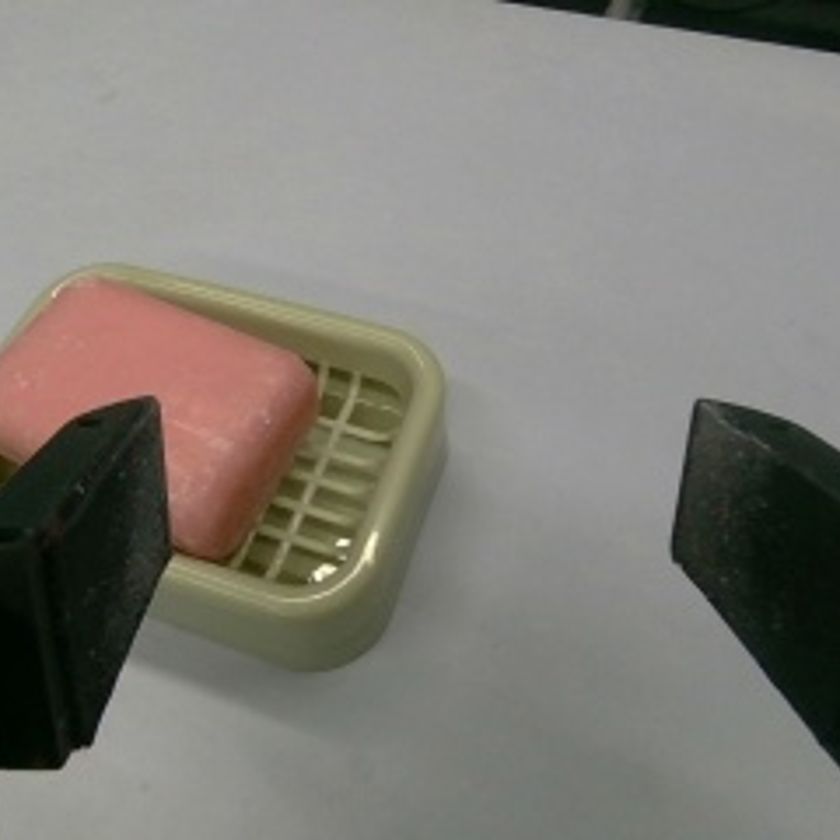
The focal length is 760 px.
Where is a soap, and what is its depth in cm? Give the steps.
Position in the image: (110, 348)
Edge pixels: (20, 336), (283, 476)
Size in pixels = sqrt((283 - 20)^2 + (476 - 336)^2) = 298 px
True size: about 7.6 cm
Depth = focal length * true size / size in pixels = 760 * 7.6 / 298 = 19.4 cm
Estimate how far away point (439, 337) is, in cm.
24.2
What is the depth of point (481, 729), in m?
0.177
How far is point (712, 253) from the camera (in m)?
0.254
